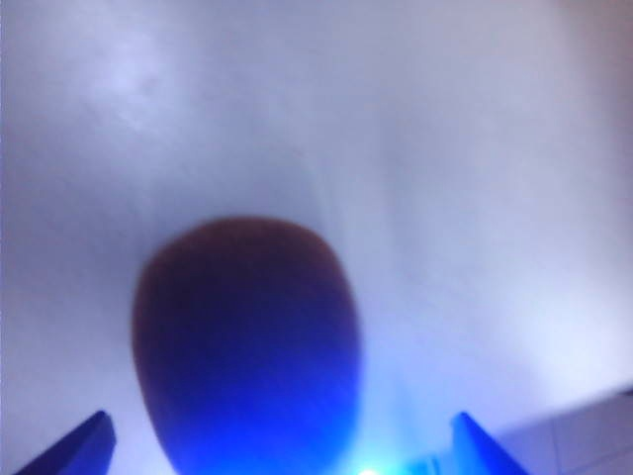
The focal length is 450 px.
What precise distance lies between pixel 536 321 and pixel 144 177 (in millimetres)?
152

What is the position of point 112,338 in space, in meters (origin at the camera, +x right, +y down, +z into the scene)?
(-0.065, 0.031, 0.138)

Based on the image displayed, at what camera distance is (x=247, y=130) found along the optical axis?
14.3 centimetres

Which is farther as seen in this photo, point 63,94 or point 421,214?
point 421,214

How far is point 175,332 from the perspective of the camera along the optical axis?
0.468 feet

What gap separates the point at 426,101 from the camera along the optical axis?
0.158 m

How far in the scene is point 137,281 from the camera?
13.9 cm

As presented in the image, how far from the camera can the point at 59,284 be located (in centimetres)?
13.4

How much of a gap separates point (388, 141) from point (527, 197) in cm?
6.0

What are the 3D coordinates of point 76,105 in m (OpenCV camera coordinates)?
(-0.072, -0.039, 0.131)

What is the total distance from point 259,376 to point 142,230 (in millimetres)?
61

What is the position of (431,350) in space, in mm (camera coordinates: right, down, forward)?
(40, 41, 166)

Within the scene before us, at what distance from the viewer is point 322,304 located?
15.4 centimetres

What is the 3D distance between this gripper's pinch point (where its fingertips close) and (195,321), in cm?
6.0

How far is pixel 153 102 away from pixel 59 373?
0.086 m

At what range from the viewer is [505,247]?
0.170 meters

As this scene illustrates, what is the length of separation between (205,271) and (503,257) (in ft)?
0.359

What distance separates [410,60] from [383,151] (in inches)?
1.28

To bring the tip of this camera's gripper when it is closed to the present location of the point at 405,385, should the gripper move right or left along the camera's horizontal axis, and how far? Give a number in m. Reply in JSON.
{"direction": "right", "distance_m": 0.039}

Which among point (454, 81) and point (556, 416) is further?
point (556, 416)

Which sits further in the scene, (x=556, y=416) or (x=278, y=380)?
(x=556, y=416)

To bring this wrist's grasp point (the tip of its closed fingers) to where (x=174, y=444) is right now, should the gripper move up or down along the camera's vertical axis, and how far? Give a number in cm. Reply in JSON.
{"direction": "down", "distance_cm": 2.9}

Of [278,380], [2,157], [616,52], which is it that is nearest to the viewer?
[2,157]

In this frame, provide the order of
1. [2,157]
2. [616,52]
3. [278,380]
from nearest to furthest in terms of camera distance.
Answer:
[2,157] → [278,380] → [616,52]

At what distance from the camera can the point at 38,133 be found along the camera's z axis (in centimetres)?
12.9

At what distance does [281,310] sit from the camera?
0.494 feet

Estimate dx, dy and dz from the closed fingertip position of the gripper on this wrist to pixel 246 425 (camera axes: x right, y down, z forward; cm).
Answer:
(-1.7, 2.4, 5.6)
